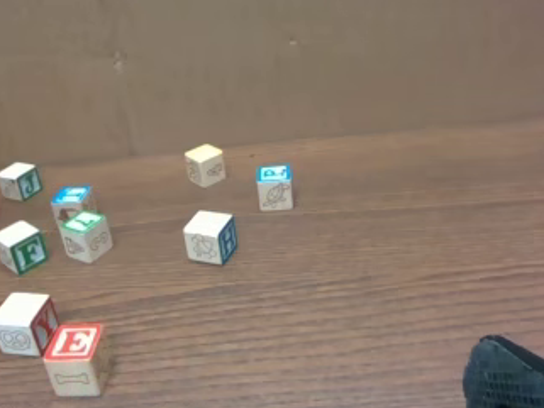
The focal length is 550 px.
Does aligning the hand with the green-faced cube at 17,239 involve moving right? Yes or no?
No

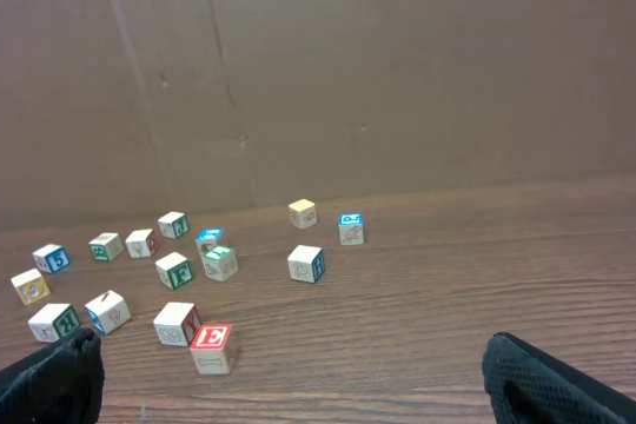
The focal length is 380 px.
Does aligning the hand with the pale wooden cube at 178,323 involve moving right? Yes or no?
No

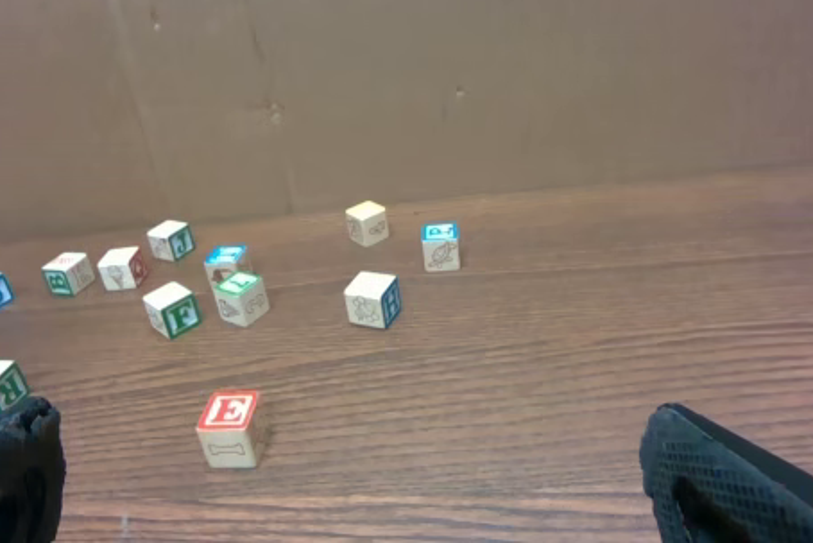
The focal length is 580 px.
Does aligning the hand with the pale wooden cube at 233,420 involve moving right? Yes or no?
No

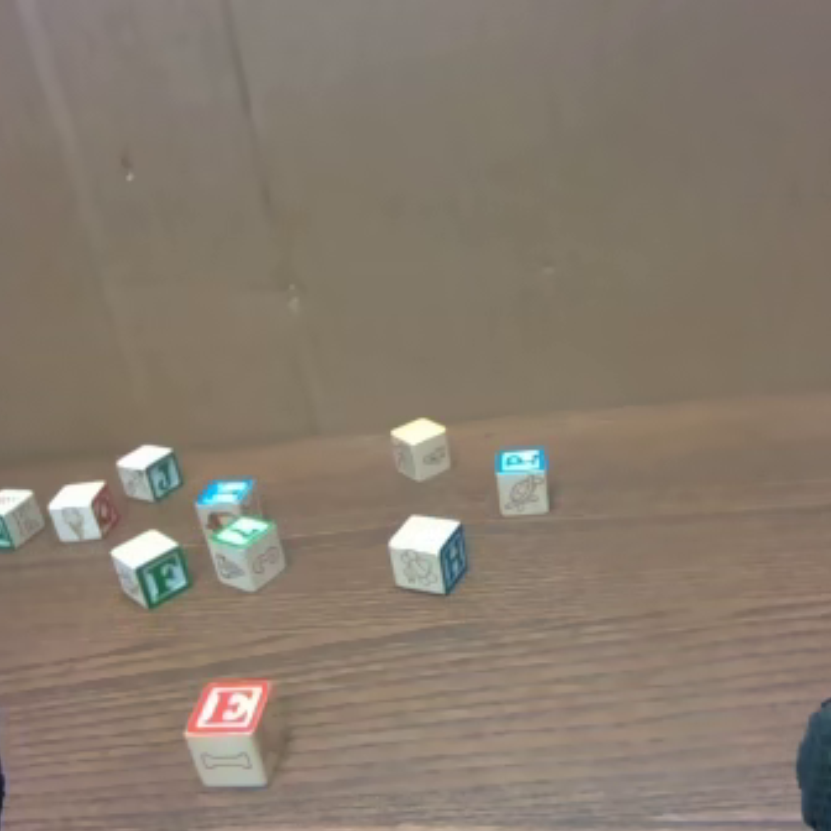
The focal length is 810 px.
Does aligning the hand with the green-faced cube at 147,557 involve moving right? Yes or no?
No

